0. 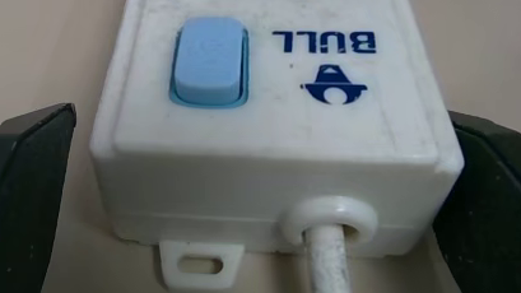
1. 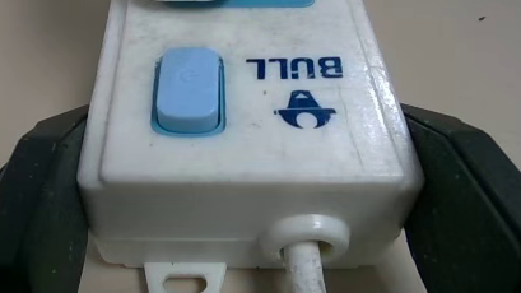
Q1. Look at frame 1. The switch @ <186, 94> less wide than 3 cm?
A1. Yes

